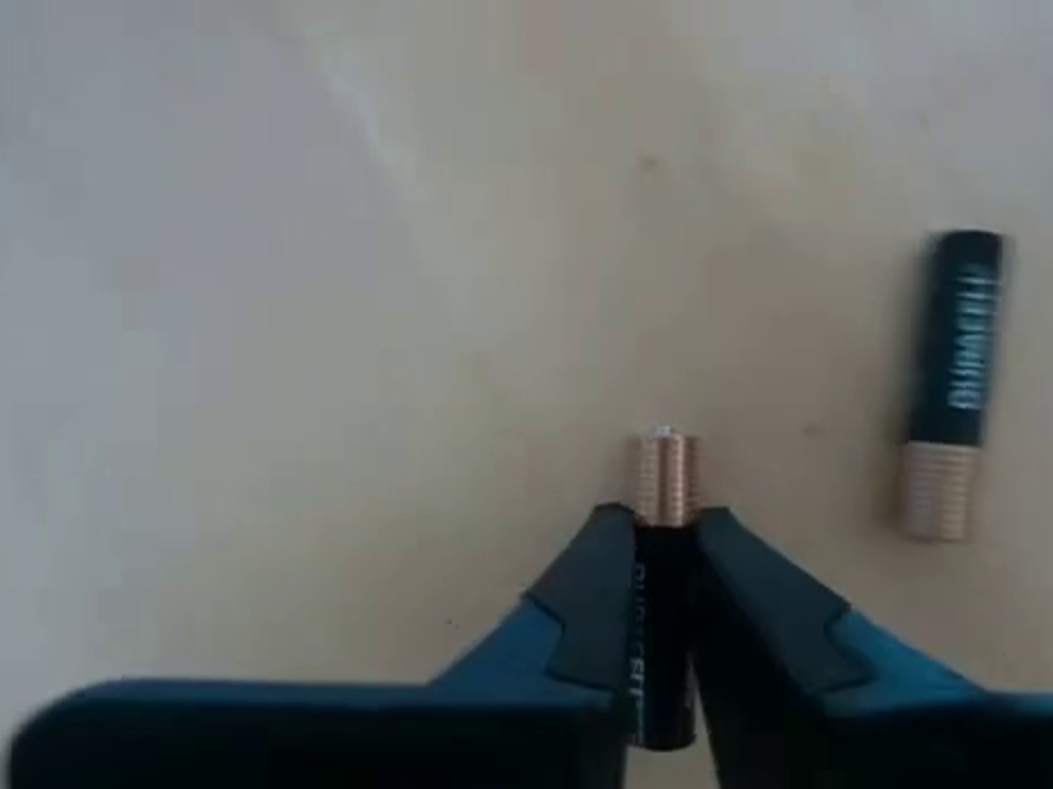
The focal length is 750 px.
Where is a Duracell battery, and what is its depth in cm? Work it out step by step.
Location: (962, 290)
Opposite edges: (931, 539), (970, 231)
Size in pixels = √((970 − 931)² + (539 − 231)²) = 310 px
Physical size ≈ 4.0 cm
Distance from the camera = focal length × physical size / size in pixels = 750 × 4.0 / 310 = 9.7 cm
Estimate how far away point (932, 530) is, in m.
0.096
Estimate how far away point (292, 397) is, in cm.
10.4
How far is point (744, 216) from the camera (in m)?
0.101
